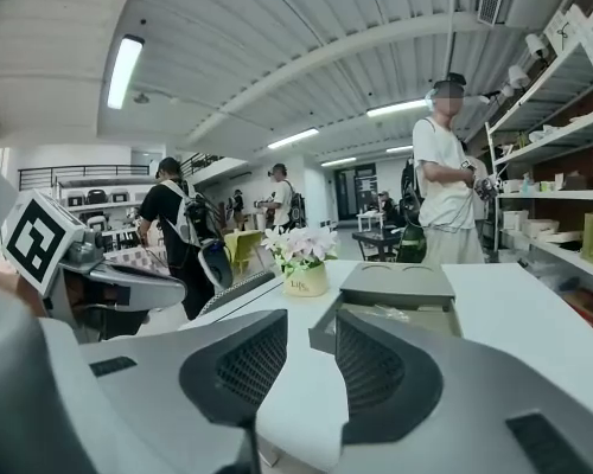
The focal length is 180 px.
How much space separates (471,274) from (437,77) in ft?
10.674

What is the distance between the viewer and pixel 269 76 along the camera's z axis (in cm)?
188.3

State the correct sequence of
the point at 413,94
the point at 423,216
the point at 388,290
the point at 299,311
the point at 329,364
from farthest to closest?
the point at 413,94, the point at 423,216, the point at 299,311, the point at 388,290, the point at 329,364

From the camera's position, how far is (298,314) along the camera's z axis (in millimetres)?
393

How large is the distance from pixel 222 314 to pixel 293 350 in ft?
0.715

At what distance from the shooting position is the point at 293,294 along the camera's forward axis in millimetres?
479

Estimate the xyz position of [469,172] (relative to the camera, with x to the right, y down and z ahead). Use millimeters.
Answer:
(904, -328, 670)

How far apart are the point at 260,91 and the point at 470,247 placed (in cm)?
286.5

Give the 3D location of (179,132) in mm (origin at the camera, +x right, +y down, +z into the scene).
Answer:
(-2453, -2111, 3036)

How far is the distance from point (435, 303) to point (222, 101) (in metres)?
3.437

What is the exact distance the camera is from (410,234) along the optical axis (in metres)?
0.947

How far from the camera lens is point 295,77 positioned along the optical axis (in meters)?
1.787

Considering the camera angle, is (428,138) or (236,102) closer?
(428,138)

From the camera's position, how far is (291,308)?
42.2cm

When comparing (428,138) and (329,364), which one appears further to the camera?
(428,138)

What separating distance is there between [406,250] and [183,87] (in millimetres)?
3231

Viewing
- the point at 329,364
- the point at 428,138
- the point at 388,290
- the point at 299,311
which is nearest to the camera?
the point at 329,364

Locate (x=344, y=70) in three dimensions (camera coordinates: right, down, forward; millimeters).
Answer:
(629, -2295, 1844)

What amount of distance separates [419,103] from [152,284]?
3.376m

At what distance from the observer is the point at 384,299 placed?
0.342m

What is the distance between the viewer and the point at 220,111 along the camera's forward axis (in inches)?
98.76

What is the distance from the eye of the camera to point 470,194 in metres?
0.694

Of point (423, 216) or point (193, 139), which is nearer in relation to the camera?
point (423, 216)
